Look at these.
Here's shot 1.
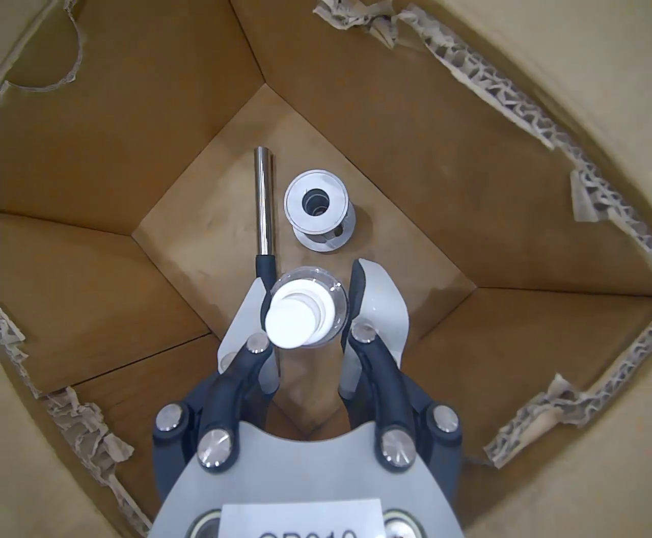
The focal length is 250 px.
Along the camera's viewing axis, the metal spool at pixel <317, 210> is 190mm out.
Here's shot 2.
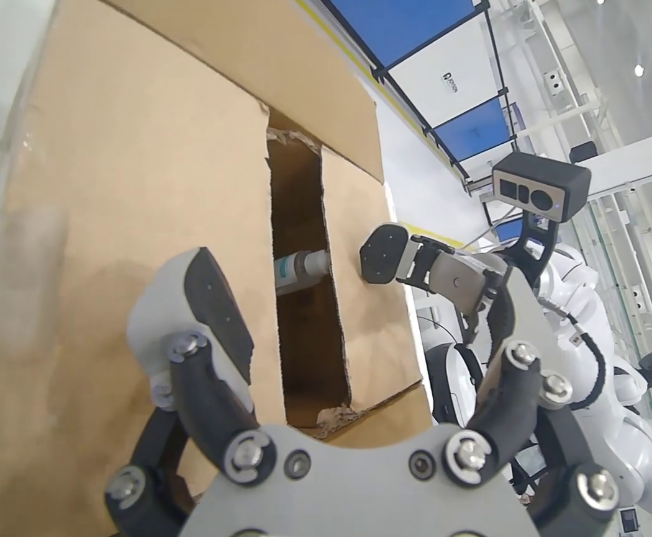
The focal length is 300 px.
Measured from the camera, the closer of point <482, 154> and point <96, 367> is point <96, 367>.
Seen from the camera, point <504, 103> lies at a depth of 2976mm.
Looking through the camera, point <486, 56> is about 2407mm away.
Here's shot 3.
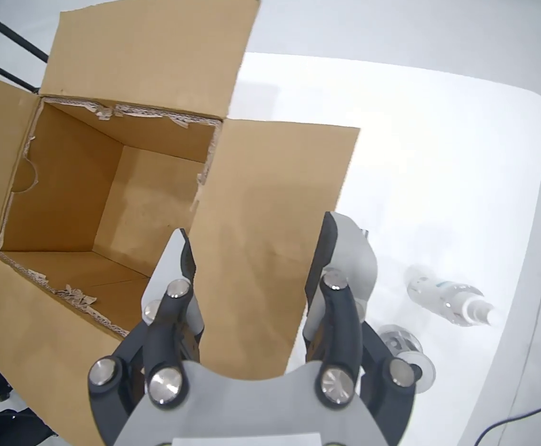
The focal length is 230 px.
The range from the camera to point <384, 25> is 911mm.
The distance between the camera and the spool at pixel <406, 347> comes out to 256mm.
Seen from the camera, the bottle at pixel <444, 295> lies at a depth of 225mm.
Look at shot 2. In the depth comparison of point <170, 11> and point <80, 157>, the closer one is point <80, 157>.
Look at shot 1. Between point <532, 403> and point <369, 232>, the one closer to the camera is point <532, 403>.
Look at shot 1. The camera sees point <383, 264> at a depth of 232mm.
